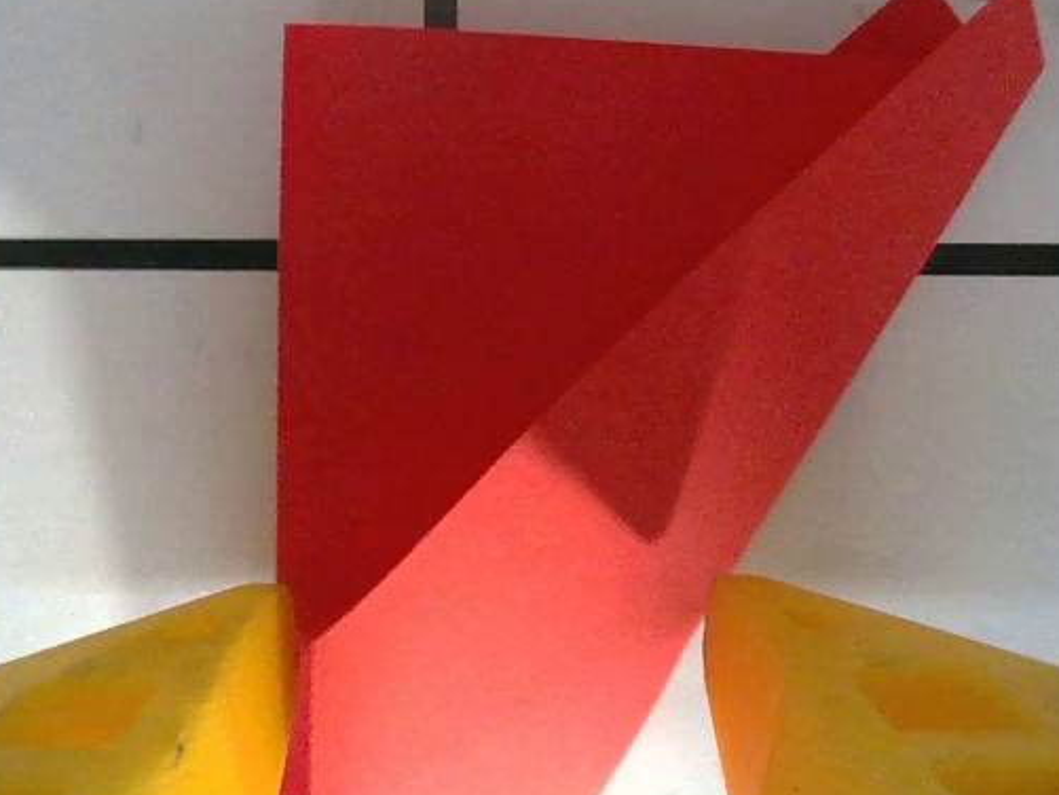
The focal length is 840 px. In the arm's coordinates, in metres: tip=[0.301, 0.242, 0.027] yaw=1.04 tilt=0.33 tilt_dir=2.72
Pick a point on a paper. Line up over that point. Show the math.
Paper: at (502, 227)
Going straight down, the gripper lands at: (498, 602)
Error right in the picture ≈ 0.001 m
Error up in the picture ≈ 0.044 m
Picture right, in the arm's axes = (cos(yaw), sin(yaw)) = (cos(1.04), sin(1.04)) = (0.506, 0.862)
Picture up, in the arm's axes = (-sin(yaw), cos(yaw)) = (-0.862, 0.506)
Move = error right × picture right + error up × picture up = 0.001 × (0.506, 0.862) + 0.044 × (-0.862, 0.506) = (-0.037, 0.023) m
New position = tip + move = (0.301, 0.242) + (-0.037, 0.023) = (0.264, 0.265) m
Length of the move = √((-0.037)² + 0.023²) = 0.044 m
Lined up before moving (within 0.02 m)? 0.044 ≥ 0.02, so no
